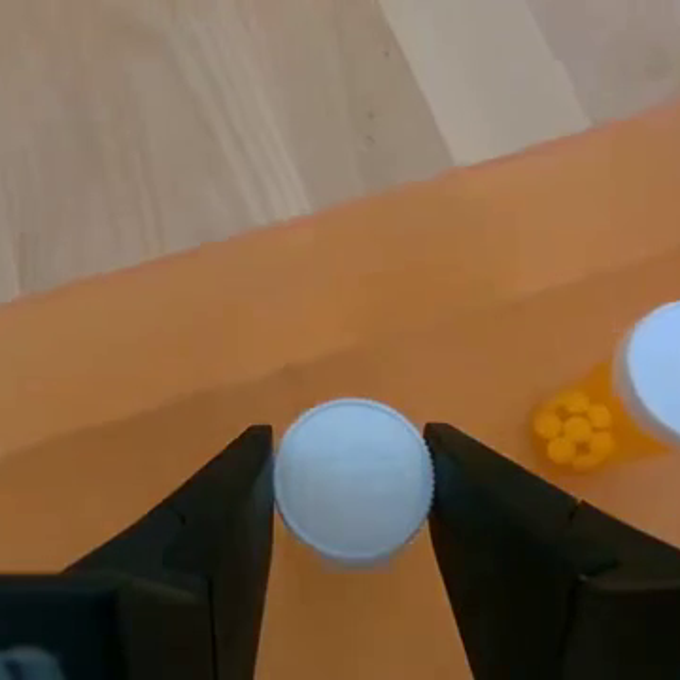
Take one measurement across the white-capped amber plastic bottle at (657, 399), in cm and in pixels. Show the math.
True span ≈ 2.3 cm
Edge pixels: (644, 318), (666, 450)
Span in pixels = √((666 - 644)² + (450 - 318)²) = 134 px
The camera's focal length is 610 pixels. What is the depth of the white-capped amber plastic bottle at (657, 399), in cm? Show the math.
Distance from the camera = focal length · true span / span in pixels = 610 · 2.3 / 134 = 10.5 cm
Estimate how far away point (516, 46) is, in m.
0.202
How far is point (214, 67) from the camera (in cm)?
20.8
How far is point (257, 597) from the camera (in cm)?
8.5
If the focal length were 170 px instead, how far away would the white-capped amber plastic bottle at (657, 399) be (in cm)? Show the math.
Distance from the camera = focal length · true span / span in pixels = 170 · 2.3 / 134 = 2.9 cm
